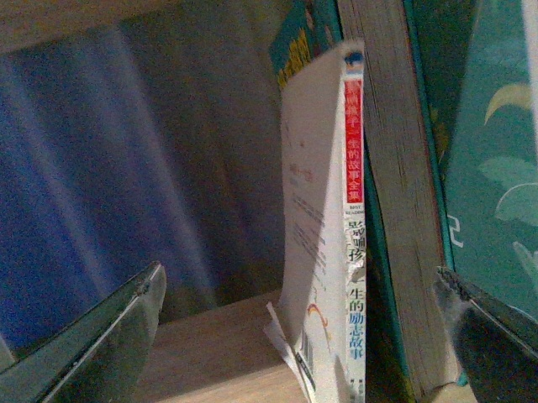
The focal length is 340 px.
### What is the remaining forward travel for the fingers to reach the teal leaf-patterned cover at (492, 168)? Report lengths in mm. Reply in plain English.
Depth-wise, along the approach, the teal leaf-patterned cover at (492, 168) lies in front of the fingers by 43 mm.

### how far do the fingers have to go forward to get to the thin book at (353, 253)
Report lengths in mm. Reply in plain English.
To be level with the thin book at (353, 253), the gripper must still advance 29 mm.

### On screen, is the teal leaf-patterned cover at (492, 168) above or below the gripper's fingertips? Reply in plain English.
The teal leaf-patterned cover at (492, 168) appears above the gripper's fingertips in the picture.

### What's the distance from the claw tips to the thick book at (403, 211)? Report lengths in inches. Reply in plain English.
Straight-line range from the fingertips to the thick book at (403, 211): 3.7 in.

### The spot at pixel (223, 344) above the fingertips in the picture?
No.

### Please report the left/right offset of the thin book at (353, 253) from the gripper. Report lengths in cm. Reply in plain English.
Measured sideways from the fingers, the position of the thin book at (353, 253) is 2.5 cm right.

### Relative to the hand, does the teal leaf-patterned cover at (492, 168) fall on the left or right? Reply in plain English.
Aligning the TCP with the teal leaf-patterned cover at (492, 168) requires a shift to the right.

